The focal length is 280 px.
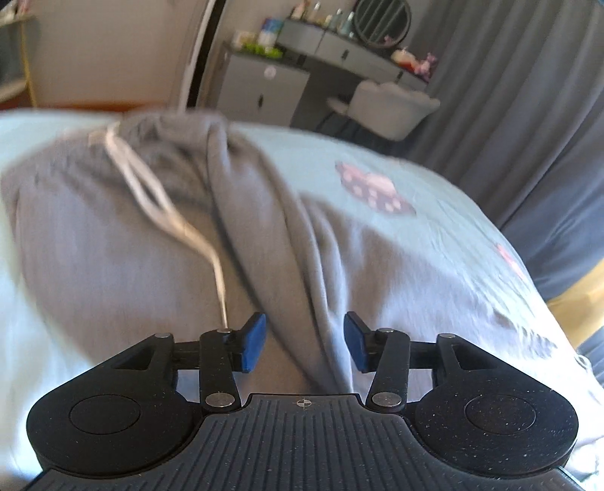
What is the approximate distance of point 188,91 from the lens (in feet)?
4.197

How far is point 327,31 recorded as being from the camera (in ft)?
3.719

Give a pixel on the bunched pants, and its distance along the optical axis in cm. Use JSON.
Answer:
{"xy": [159, 233], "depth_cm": 20.5}

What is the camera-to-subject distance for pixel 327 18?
4.251 ft

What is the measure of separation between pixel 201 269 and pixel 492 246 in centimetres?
61.1

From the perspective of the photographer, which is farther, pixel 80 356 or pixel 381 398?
pixel 80 356

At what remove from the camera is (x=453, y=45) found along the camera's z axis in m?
1.303

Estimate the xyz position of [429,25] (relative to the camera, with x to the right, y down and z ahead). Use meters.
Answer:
(0.901, -1.654, 1.434)

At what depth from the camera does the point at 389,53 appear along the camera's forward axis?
1.628m

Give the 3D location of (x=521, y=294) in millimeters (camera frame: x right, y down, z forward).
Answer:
(453, 87, 470)

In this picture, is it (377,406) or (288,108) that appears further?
(288,108)

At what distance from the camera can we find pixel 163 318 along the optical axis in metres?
0.172

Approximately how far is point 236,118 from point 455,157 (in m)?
1.258

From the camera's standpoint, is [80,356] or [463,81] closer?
[80,356]

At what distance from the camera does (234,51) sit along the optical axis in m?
1.100

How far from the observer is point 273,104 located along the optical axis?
135.3 cm

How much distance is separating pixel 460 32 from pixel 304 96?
1179 mm

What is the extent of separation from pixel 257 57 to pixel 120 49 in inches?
34.63
